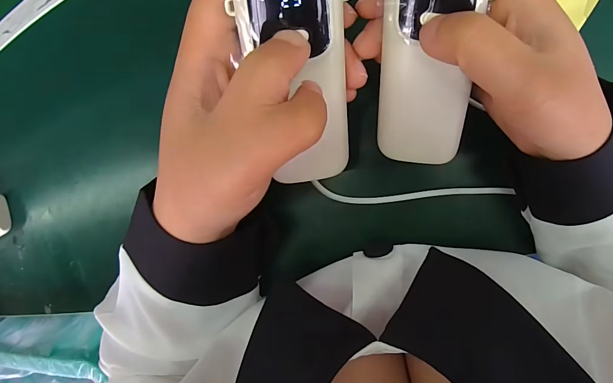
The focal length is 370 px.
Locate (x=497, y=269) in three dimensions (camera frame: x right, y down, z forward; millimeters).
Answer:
(109, 44, 188)

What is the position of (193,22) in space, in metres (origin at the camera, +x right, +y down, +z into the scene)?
(-0.048, -0.068, 0.133)

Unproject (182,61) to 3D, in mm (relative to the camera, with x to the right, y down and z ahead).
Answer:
(-51, -52, 135)

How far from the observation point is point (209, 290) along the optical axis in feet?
0.62

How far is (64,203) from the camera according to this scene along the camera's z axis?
0.29 m

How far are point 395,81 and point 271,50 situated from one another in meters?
0.07

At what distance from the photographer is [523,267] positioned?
0.19m

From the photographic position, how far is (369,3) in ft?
0.49

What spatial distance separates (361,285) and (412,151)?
0.263ft

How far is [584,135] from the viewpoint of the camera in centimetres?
11.9

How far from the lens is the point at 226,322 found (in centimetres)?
21.7

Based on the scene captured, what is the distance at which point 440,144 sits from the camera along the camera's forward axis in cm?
17.3

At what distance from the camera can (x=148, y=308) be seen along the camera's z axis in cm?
19.5

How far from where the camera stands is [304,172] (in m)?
0.18
